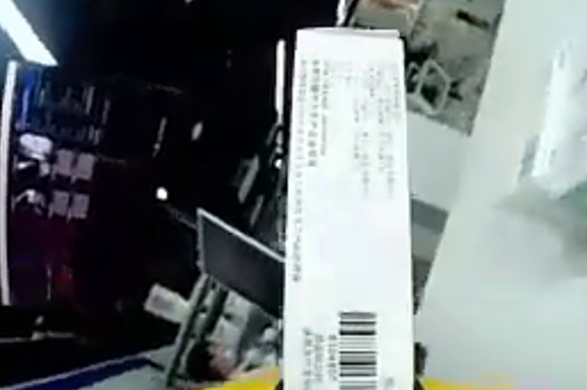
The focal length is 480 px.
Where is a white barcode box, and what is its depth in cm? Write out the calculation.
Position in the image: (350, 286)
Endpoints: (286, 278), (409, 278)
Size in the image = 409 - 286 = 123 px
Real size ≈ 2.8 cm
Depth = focal length × real size / size in the image = 480 × 2.8 / 123 = 10.9 cm
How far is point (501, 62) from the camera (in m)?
0.748
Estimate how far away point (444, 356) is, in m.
0.501
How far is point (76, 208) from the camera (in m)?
0.866
